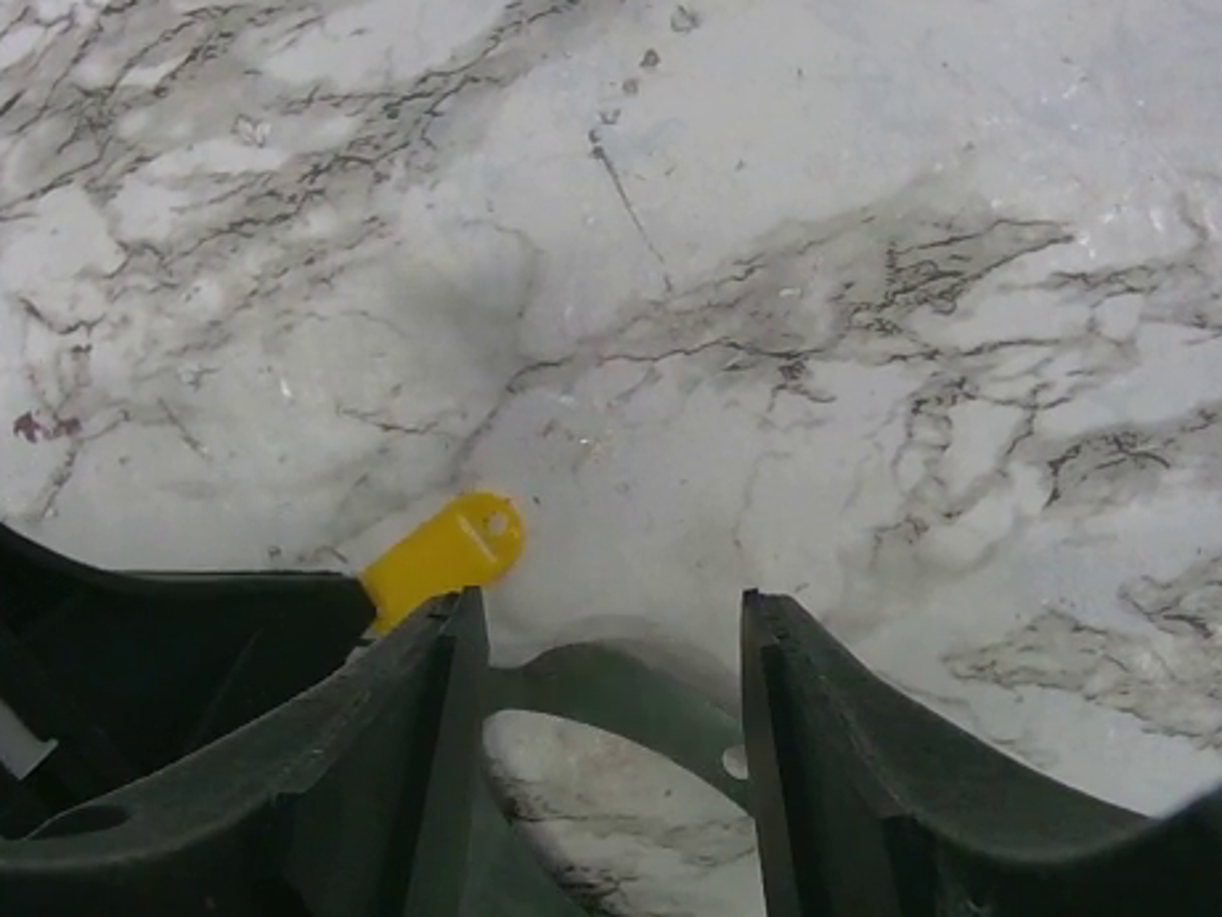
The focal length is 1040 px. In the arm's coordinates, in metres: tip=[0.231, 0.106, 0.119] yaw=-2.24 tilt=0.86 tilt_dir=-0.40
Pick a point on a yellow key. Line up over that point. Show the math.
Yellow key: pixel (441, 557)
Spot straight below the gripper: (759, 544)
Gap right in the image ≈ -0.082 m
Gap up in the image ≈ -0.003 m
Image right, in the arm's axes = (cos(yaw), sin(yaw)) = (cos(-2.24), sin(-2.24)) = (-0.620, -0.784)
Image up, in the arm's axes = (-sin(yaw), cos(yaw)) = (0.784, -0.620)
Move = gap right · image right + gap up · image up = -0.082 · (-0.620, -0.784) + (-0.003) · (0.784, -0.620) = (0.048, 0.066) m
Goal = tip + move = (0.231, 0.106) + (0.048, 0.066) = (0.279, 0.172) m
Length of the move = √(0.048² + 0.066²) = 0.082 m
Lined up before the move (within 0.02 m)? 0.082 ≥ 0.02, so no
